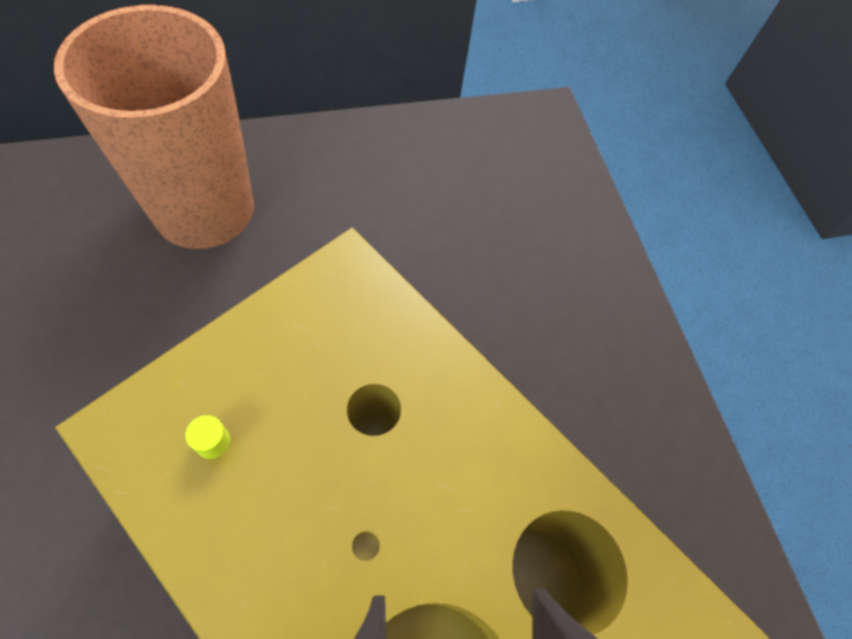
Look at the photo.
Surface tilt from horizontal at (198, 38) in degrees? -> About 88°
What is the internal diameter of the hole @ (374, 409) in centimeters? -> About 2 centimetres
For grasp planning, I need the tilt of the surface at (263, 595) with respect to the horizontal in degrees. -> About 0°
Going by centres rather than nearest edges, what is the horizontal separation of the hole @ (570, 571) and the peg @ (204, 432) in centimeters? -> About 13 centimetres
